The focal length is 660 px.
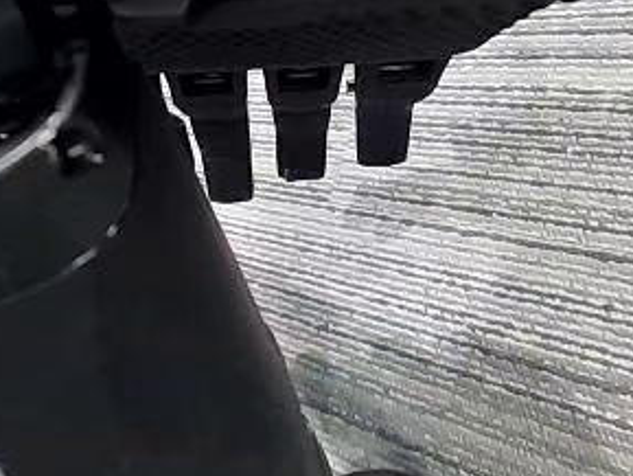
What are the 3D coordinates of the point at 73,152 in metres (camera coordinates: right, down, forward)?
(-0.023, -0.008, 0.059)

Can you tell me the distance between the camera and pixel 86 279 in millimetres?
64

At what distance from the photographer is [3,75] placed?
0.058m

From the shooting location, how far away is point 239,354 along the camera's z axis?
0.268 ft

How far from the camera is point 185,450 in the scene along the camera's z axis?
0.259 ft

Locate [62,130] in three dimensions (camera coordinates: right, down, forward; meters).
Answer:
(-0.023, -0.010, 0.058)

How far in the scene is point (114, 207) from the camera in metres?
0.064

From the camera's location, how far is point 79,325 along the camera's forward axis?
6.6 cm

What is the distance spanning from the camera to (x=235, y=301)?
0.081m

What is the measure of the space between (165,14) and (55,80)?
0.012 metres

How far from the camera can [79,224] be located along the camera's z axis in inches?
2.44

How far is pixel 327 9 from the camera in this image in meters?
0.065

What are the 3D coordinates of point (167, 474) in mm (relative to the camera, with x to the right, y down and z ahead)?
(-18, 28, 79)
